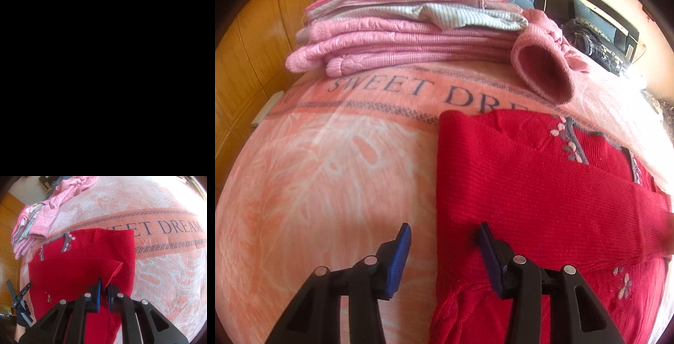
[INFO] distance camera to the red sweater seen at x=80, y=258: 7 in
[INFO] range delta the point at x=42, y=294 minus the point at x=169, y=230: 3 in
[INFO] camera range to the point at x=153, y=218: 6 in
